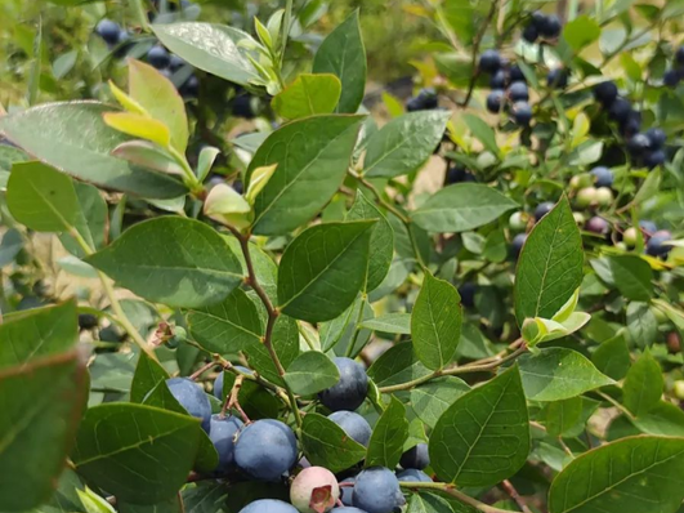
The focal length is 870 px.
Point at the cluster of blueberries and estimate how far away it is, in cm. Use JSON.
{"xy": [314, 499], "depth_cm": 20.9}
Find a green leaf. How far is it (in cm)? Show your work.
Pixel: (171, 262)
Edge pixels: (90, 255), (244, 273)
Apparent size = √((244 − 90)² + (273 − 255)²) = 155 px
Actual size ≈ 3.3 cm
Distance from the camera = focal length × actual size ÷ apparent size = 870 × 3.3 ÷ 155 = 18.5 cm
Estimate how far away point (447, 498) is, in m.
0.238
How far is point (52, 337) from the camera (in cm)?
14.9
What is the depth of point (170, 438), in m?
0.169
